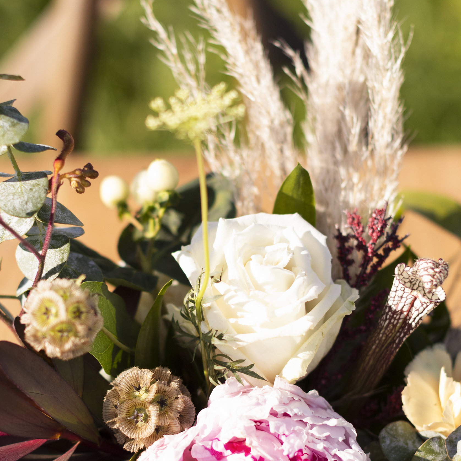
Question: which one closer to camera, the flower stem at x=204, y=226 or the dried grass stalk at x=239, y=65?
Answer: That's the flower stem.

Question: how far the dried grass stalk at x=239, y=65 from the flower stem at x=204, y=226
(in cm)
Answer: Close to 12.0 centimetres.

